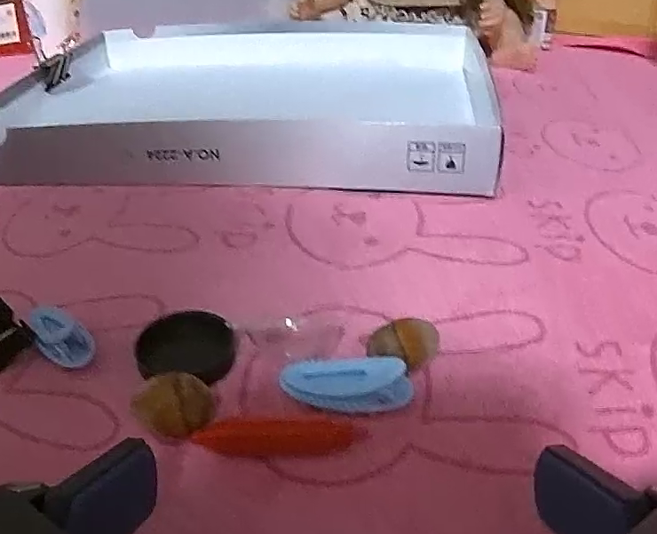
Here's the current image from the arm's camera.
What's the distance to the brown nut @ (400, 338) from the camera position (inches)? 8.0 inches
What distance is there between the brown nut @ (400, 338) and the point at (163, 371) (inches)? 3.0 inches
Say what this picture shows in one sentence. A gripper's dark fingertips reach over a pink cloth with rabbit drawings, where a few small objects lie in front of an open, shallow grey box.
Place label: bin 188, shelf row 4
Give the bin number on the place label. Bin 188
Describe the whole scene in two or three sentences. A pink cloth printed with rabbit outlines and the word "SKIP" covers the surface. Light blue clips, brown rounded objects, a round black item, a clear item and a long red-orange piece are scattered on it, with dark gripper tips at the bottom corners. Behind them sits a shallow open box with a pale interior, and parts of other items show at the top edge.
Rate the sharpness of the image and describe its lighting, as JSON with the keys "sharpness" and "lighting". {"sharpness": "somewhat soft", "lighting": "bright enough to see the objects clearly"}
